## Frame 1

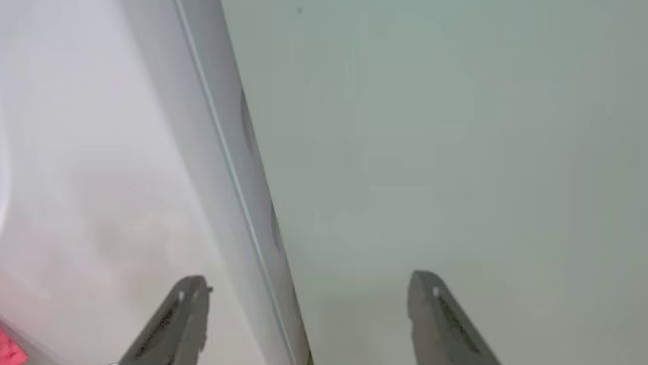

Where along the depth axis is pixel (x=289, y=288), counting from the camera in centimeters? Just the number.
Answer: 35.8
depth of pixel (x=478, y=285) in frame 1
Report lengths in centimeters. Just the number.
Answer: 29.5
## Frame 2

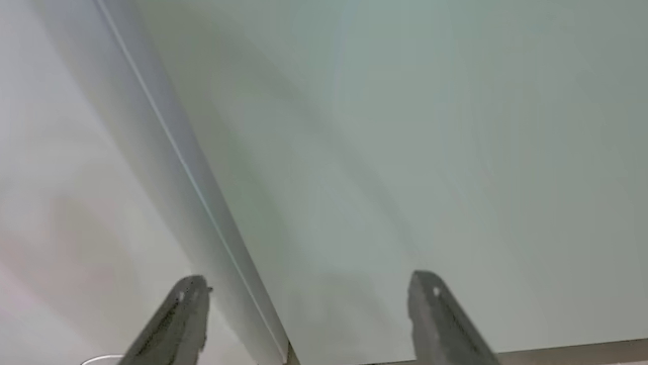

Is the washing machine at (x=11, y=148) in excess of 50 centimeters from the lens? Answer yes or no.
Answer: no
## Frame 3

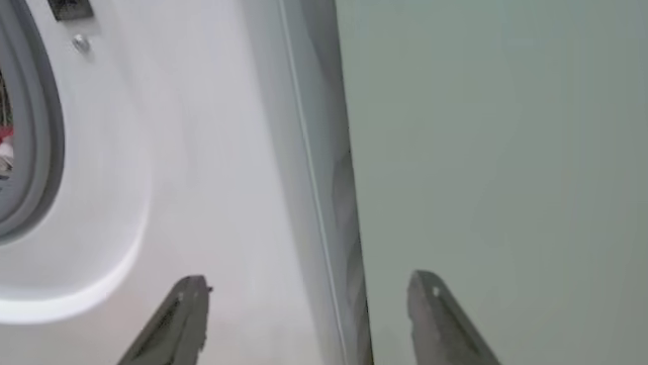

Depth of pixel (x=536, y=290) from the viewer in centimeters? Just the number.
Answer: 28.8
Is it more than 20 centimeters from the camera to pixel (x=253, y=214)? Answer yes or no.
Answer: yes
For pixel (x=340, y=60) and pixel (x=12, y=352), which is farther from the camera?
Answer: pixel (x=12, y=352)
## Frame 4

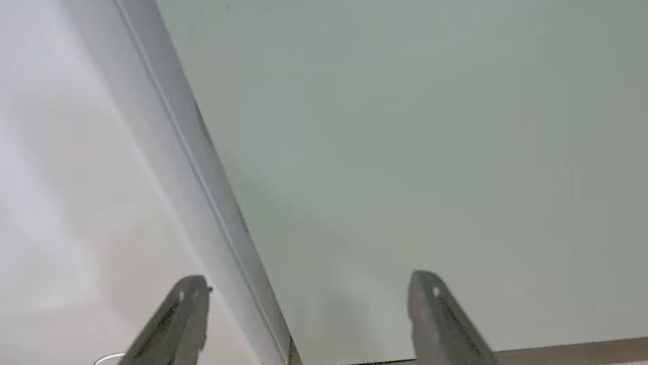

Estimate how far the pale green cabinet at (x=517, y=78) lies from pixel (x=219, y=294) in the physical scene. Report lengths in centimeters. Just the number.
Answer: 24.9
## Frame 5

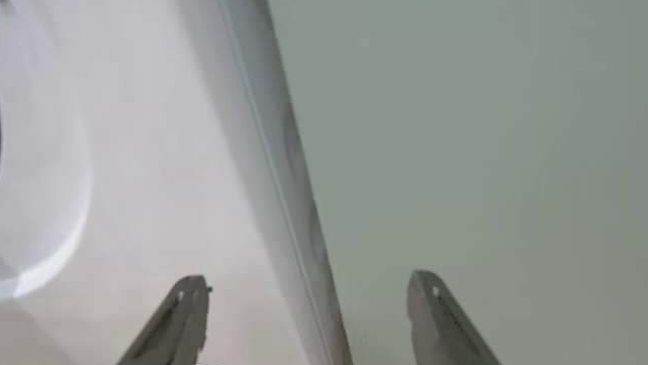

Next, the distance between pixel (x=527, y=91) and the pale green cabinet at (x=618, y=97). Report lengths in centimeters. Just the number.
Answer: 4.2
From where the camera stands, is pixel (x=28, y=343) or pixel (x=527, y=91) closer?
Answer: pixel (x=527, y=91)
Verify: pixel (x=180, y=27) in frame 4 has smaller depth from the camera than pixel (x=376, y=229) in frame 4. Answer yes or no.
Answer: yes
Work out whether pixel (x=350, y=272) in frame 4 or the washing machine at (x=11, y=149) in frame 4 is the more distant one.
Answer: pixel (x=350, y=272) in frame 4
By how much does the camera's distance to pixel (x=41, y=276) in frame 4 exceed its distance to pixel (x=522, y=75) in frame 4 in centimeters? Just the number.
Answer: 9.7
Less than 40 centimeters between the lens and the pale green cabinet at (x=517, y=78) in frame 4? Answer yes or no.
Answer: yes
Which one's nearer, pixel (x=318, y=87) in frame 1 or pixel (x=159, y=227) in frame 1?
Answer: pixel (x=318, y=87) in frame 1
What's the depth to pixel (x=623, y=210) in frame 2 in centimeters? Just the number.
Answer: 28.3
